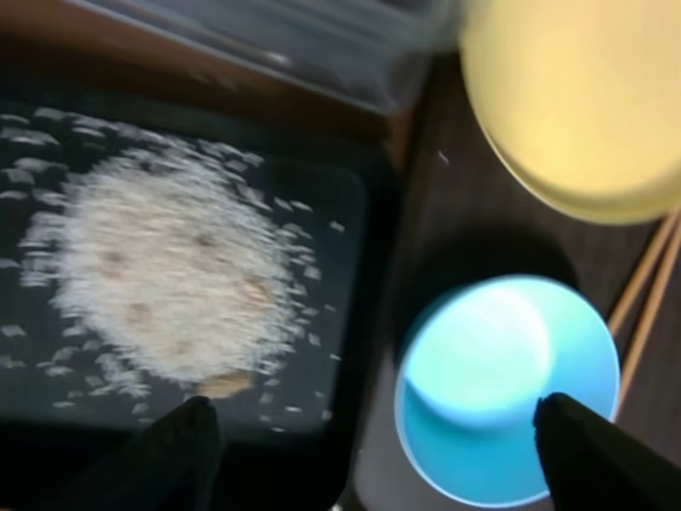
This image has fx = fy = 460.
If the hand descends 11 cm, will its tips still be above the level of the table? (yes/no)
Yes

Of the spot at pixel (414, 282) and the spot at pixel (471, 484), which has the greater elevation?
The spot at pixel (471, 484)

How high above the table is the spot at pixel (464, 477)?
About 2.7 cm

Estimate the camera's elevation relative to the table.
About 24.8 cm

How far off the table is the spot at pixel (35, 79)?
About 1.7 cm

